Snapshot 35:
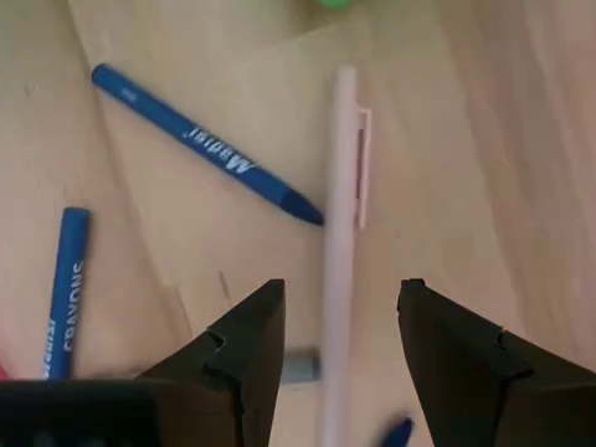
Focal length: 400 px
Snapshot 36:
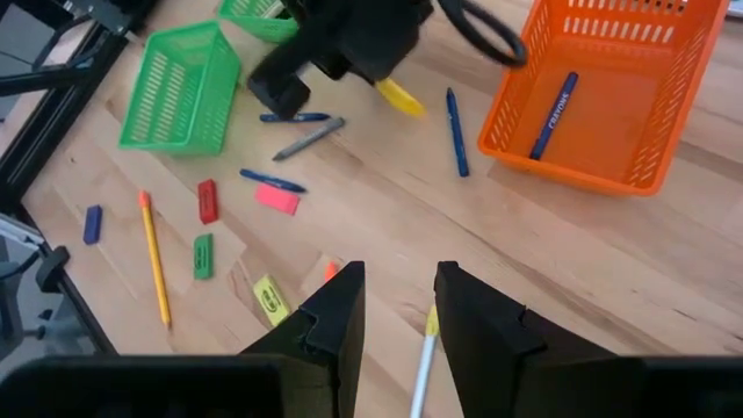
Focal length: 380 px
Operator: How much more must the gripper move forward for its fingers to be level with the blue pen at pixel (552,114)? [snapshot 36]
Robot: 21.6 cm along the approach axis.
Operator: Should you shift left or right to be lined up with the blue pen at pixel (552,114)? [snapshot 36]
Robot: Hmm, right.
